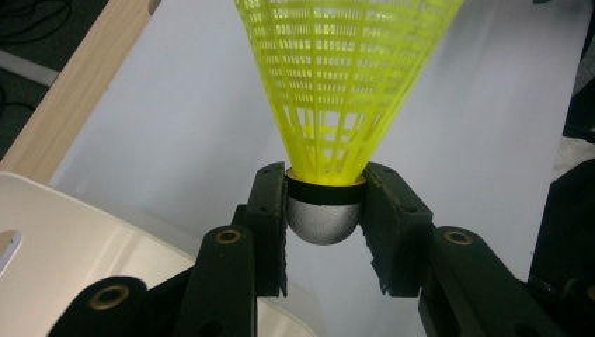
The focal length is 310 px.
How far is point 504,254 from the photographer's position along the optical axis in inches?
11.36

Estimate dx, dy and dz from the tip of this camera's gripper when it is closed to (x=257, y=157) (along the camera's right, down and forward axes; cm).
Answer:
(-5.5, -2.0, 22.9)

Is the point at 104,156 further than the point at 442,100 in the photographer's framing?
Yes

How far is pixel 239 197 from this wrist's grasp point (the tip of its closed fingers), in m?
0.23

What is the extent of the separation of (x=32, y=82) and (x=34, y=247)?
1.49 m

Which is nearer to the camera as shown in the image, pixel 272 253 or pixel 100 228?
pixel 272 253

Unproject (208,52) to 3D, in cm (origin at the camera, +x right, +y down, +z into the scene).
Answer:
(-11.4, -14.8, 38.7)

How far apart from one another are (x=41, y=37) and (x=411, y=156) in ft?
5.76

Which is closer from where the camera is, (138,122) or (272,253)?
(272,253)

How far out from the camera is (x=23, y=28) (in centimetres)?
139.2

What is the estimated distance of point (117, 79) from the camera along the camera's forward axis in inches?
15.46

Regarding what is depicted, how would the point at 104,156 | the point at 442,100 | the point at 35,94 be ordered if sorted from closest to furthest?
the point at 442,100, the point at 104,156, the point at 35,94

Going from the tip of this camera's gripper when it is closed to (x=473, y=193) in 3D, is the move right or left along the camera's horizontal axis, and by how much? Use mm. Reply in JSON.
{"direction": "right", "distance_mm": 168}

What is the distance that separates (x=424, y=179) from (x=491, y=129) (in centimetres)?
9.1

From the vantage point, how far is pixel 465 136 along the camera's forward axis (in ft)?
1.06

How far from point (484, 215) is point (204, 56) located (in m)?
0.37

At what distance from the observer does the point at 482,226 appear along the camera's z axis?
0.30 meters

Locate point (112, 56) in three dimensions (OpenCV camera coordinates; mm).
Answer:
(-255, -154, 417)

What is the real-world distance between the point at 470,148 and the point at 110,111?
1.394 ft

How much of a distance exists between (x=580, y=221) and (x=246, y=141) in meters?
0.36

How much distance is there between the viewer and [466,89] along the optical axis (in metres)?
0.34

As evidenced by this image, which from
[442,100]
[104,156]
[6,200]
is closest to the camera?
[6,200]

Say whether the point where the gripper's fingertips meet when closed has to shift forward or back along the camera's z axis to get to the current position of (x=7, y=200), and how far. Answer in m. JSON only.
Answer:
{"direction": "forward", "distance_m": 0.099}

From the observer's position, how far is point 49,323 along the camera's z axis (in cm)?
28.5

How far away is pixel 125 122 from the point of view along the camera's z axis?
14.69 inches

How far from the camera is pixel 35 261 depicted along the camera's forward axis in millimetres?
253

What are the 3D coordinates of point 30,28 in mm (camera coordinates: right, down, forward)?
(-1225, -641, 1388)
